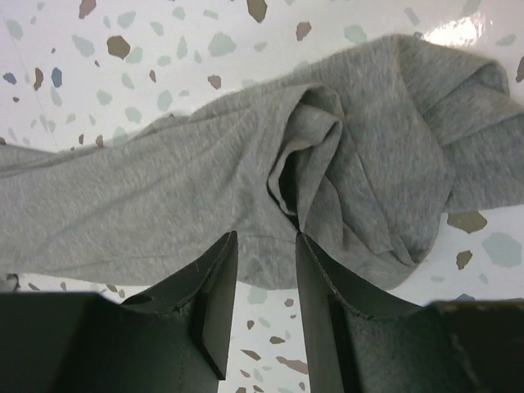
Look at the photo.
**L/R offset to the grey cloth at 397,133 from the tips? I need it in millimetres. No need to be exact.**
Right 71 mm

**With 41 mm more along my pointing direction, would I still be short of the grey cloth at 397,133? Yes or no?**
Yes

